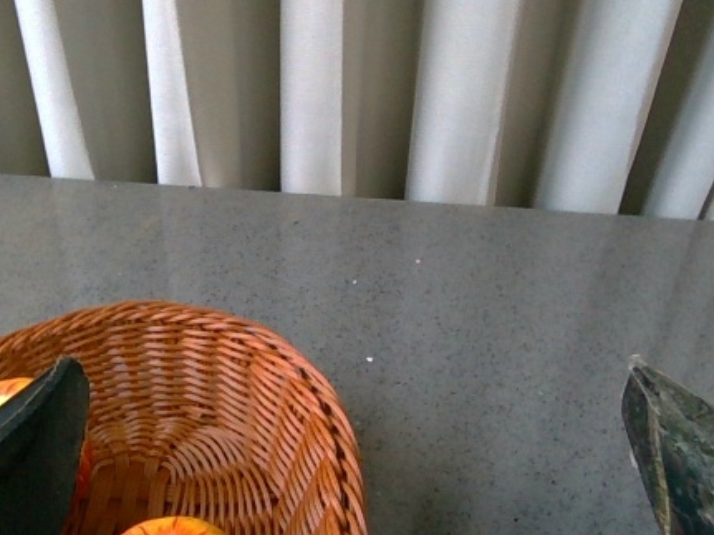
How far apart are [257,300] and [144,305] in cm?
14.1

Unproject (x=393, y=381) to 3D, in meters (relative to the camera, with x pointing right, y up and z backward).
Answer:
(0.024, -0.077, -0.458)

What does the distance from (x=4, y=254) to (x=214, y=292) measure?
0.650 ft

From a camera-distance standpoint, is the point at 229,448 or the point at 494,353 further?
the point at 494,353

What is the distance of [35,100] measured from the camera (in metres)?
0.663

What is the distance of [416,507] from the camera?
37.6 centimetres

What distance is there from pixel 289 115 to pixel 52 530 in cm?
57.3

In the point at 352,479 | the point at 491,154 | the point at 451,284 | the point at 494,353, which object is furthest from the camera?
the point at 491,154

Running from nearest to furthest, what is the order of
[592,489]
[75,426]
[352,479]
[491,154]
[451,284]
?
[75,426] < [352,479] < [592,489] < [451,284] < [491,154]

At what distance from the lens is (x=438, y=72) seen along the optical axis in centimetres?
60.7

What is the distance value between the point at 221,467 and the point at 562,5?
48.9 cm

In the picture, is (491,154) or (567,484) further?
(491,154)

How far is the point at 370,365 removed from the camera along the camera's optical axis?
47.0cm

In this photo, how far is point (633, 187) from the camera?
0.692 m

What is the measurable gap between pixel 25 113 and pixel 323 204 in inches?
13.30

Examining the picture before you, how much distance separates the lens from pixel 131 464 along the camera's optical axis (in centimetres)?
35.9

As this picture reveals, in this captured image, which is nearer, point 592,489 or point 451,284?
point 592,489

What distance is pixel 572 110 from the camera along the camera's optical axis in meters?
0.637

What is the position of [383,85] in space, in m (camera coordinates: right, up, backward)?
(0.025, 0.175, -0.635)

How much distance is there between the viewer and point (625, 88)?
1.971 ft

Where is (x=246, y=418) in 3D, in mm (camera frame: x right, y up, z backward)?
(-64, -87, -380)

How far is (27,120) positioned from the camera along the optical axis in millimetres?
677

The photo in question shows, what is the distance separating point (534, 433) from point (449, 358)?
0.258 ft
